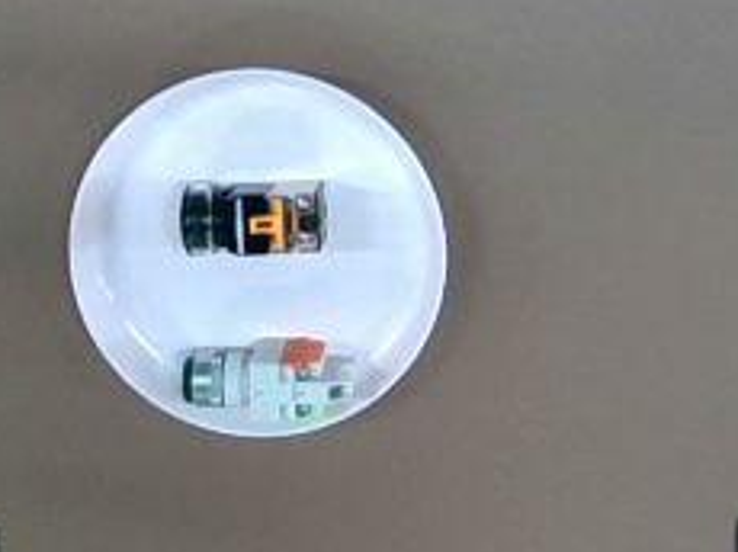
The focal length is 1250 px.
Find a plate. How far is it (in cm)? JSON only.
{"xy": [245, 123], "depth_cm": 60.6}
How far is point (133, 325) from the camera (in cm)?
61.6
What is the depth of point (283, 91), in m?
0.600
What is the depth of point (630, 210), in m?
0.617
